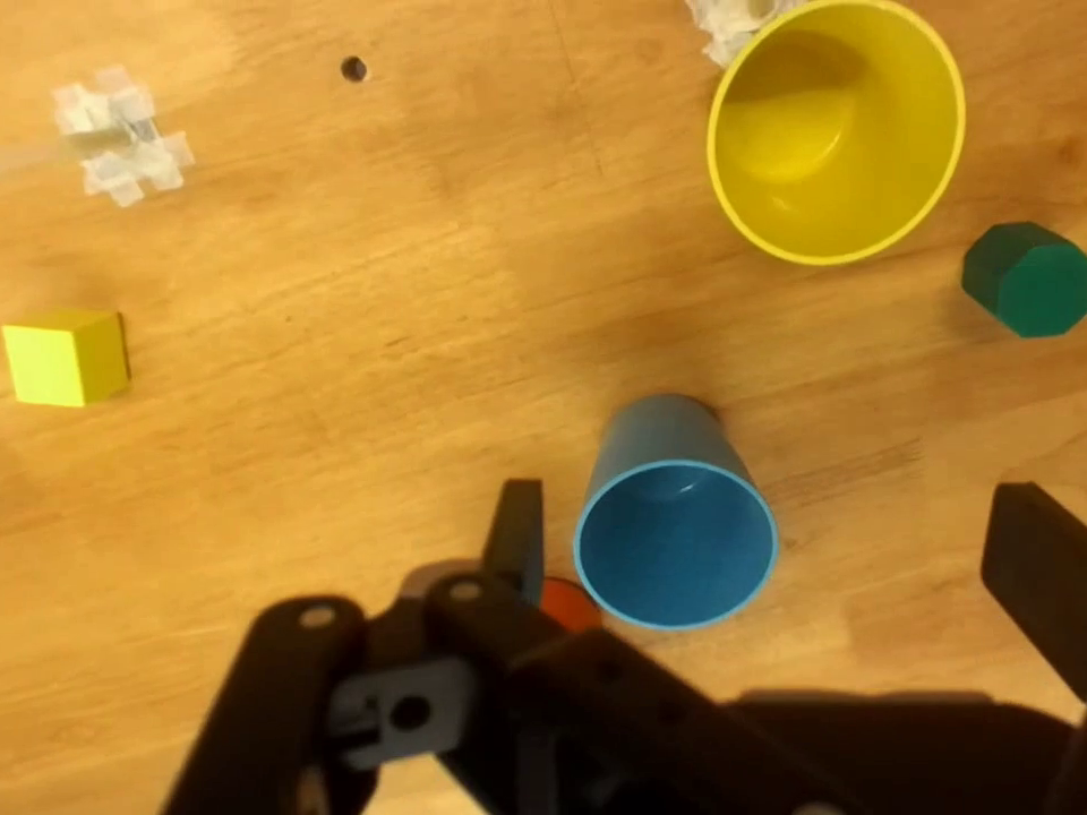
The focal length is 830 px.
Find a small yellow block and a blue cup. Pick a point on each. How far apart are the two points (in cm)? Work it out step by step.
Small yellow block: at (65, 359), depth ≈ 33.9 cm
Blue cup: at (676, 545), depth ≈ 36.0 cm
Gap in the image plane ≈ 26.3 cm
Depth gap = 36.0 - 33.9 = 2.1 cm
Total distance = sqrt(gap in the image plane^2 + depth gap^2) = sqrt(26.3^2 + 2.1^2) = 26.4 cm
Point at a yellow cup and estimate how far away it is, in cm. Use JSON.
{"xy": [839, 129], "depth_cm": 32.0}
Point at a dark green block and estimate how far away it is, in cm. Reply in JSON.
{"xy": [1034, 281], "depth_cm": 31.2}
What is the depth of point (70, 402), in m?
0.347
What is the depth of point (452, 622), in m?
0.109
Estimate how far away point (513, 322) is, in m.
0.358
